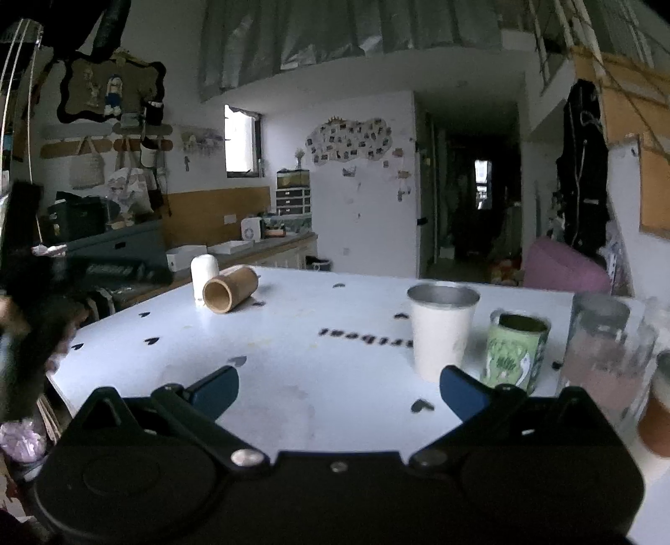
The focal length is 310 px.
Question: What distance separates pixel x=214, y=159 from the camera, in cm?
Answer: Somewhere near 250.4 cm.

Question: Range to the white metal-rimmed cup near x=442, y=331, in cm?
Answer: 30.6 cm.

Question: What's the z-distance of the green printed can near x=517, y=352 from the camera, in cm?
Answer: The depth is 27.5 cm.

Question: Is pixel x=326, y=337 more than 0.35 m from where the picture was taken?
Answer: yes

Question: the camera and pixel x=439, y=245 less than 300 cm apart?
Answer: no

